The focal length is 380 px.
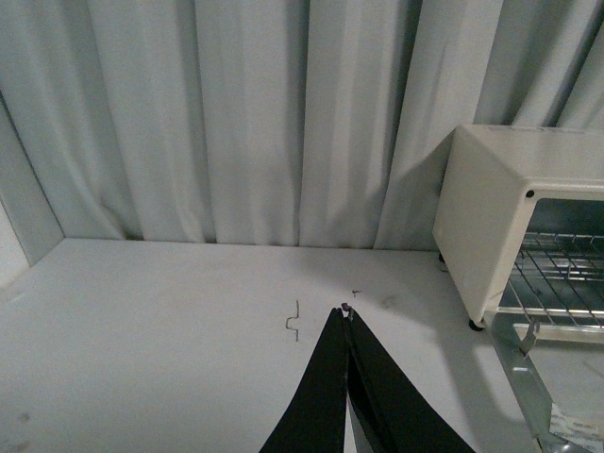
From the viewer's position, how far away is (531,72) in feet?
1.490

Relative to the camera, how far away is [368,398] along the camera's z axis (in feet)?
0.231

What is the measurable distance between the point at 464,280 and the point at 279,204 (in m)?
0.266

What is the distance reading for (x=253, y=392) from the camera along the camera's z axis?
0.376 meters

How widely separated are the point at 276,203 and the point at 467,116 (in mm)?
277

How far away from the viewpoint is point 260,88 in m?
0.456

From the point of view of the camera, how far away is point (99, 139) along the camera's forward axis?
50.6 centimetres

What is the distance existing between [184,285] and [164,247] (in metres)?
0.106

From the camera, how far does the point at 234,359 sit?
1.352 ft

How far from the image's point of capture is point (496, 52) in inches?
17.44

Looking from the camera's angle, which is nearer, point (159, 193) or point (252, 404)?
point (252, 404)

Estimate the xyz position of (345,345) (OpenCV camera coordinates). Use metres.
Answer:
(0.010, 0.024, 0.081)

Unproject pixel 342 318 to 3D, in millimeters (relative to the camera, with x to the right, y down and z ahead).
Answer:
(10, 21, 91)

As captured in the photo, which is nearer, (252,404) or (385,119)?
(252,404)

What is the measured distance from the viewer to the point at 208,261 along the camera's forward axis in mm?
564

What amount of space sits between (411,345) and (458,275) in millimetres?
106

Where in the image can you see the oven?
[491, 218]

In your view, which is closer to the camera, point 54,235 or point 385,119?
point 385,119
